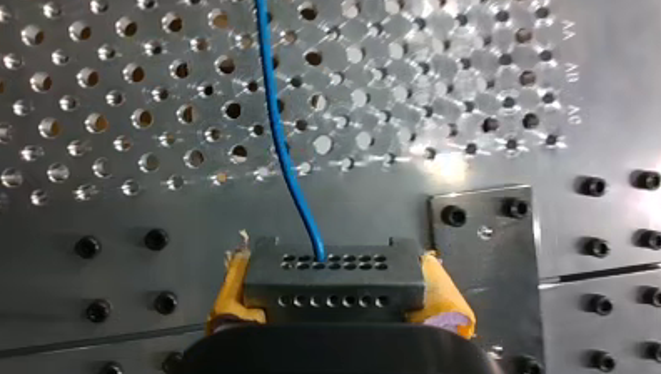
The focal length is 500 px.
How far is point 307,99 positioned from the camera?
9.21 inches

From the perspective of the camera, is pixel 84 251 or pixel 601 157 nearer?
pixel 84 251

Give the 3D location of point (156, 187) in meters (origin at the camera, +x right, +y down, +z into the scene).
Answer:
(-0.080, 0.000, 0.230)

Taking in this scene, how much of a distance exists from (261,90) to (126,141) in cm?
6.5

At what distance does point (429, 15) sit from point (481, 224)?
0.101 m

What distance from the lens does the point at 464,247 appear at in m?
0.243

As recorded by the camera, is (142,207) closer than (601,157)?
Yes

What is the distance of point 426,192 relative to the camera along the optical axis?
0.244m

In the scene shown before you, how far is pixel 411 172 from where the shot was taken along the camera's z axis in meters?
0.242

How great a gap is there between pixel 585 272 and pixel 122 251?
227 mm

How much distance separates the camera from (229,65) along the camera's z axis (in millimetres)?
233

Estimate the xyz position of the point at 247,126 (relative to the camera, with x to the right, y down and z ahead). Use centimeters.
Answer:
(-3.8, -2.8, 23.2)

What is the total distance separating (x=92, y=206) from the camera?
0.228 m

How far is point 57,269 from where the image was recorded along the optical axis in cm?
22.8

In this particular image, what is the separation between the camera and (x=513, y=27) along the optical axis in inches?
9.50

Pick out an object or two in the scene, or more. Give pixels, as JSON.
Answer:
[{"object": "black connector", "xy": [334, 279]}, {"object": "blue cable", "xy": [284, 146]}]

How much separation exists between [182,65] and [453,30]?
0.126 meters

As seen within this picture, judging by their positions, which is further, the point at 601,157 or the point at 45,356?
the point at 601,157
